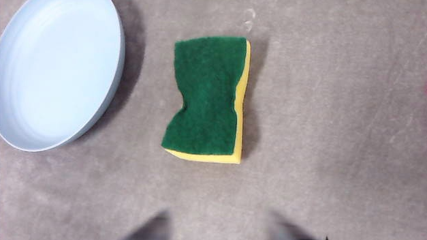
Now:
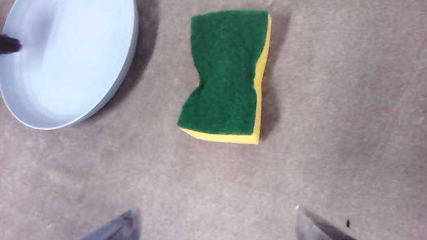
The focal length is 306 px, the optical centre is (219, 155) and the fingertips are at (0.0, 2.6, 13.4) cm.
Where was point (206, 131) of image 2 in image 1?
[189, 152]
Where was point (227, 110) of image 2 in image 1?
[208, 131]
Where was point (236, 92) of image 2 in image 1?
[217, 114]
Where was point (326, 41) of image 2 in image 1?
[302, 65]
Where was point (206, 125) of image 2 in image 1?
[189, 146]
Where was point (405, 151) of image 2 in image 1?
[378, 169]
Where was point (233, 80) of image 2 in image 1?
[214, 102]
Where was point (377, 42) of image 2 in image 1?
[350, 66]
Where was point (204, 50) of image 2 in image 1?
[187, 74]
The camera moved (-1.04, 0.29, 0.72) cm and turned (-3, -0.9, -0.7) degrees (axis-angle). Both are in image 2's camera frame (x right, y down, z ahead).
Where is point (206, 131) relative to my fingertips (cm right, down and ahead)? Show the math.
In image 1: (189, 152)
Lens distortion: small
Corrected for the turn = (189, 152) rotated by (3, 0.9, 0.7) degrees = (194, 136)
Disparity in x = 194 - 206 = -12 px
Pixels from centre = 194 - 219 = -25 px
Depth = (focal length · move right - pixels from centre · move ahead) / disparity = (306 · (-1.04) - (-25) · 0.72) / (-12) = (-318.24 - (-18)) / (-12) = -300.24 / (-12) = 25.0 cm
Right of the camera = (x - centre x) · depth / focal length = (206 - 219) · 25.0 / 306 = -1.1 cm
Down from the camera = (y - centre y) · depth / focal length = (131 - 155) · 25.0 / 306 = -2.0 cm
Offset = (right, down, depth) - fingertips = (-1.1, -2.0, 25.0) - (0.0, 2.6, 13.4) = (-1.1, -4.6, 11.6) cm
Would closing now pinch that exact spot? no
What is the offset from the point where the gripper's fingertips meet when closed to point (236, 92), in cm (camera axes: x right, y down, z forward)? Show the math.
In image 1: (217, 114)
Lens distortion: small
Corrected for the turn = (217, 114) rotated by (3, 0.9, 0.7) degrees = (222, 98)
Disparity in x = 222 - 236 = -14 px
Pixels from centre = 222 - 219 = 3 px
Depth = (focal length · move right - pixels from centre · move ahead) / disparity = (306 · (-1.04) - 3 · 0.72) / (-14) = (-318.24 - 2.16) / (-14) = -320.4 / (-14) = 22.9 cm
Right of the camera = (x - centre x) · depth / focal length = (236 - 219) · 22.9 / 306 = 1.3 cm
Down from the camera = (y - centre y) · depth / focal length = (92 - 155) · 22.9 / 306 = -4.7 cm
Offset = (right, down, depth) - fingertips = (1.3, -4.7, 22.9) - (0.0, 2.6, 13.4) = (1.3, -7.3, 9.5) cm
Would closing now pinch that exact spot? no
